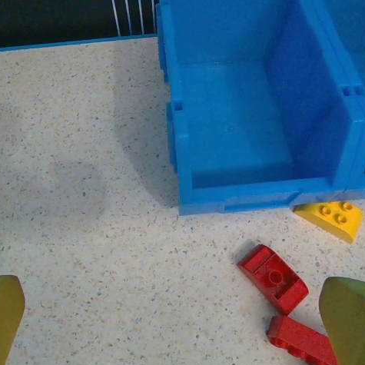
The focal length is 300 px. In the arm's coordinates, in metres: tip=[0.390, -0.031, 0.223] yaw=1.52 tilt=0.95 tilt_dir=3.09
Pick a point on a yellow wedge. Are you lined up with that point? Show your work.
Yellow wedge: pixel (334, 218)
Spot straight below the gripper: (171, 321)
Gap right in the image: about 0.164 m
Gap up in the image: about 0.094 m
Image right, in the arm's axes = (cos(yaw), sin(yaw)) = (cos(1.52), sin(1.52)) = (0.051, 0.999)
Image up, in the arm's axes = (-sin(yaw), cos(yaw)) = (-0.999, 0.051)
Move = gap right * image right + gap up * image up = 0.164 * (0.051, 0.999) + 0.094 * (-0.999, 0.051) = (-0.086, 0.169) m
New position = tip + move = (0.390, -0.031) + (-0.086, 0.169) = (0.304, 0.138) m
Length of the move = sqrt((-0.086)^2 + 0.169^2) = 0.190 m
Lined up (within 0.02 m)? 0.190 >= 0.02, so no
